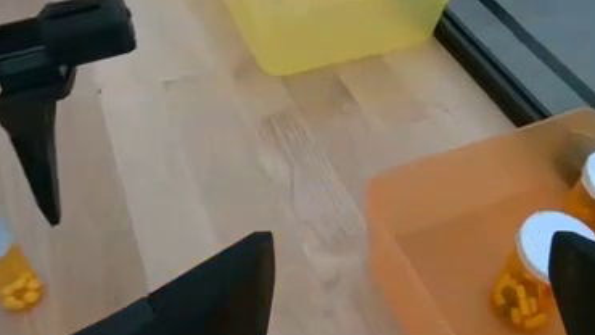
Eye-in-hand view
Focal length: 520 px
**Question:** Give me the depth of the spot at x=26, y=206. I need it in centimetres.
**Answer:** The camera is 35.6 cm from the spot at x=26, y=206.

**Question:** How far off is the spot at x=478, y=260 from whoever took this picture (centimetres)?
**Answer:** The spot at x=478, y=260 sits about 32.9 cm away.

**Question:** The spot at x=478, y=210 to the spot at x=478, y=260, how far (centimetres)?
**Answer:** Around 4.0 cm, point to point.

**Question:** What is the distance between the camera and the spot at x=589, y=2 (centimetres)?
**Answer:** Roughly 211.7 cm.

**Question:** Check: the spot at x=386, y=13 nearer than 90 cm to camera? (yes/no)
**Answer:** yes

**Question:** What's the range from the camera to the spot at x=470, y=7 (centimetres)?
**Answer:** Close to 205.6 cm.

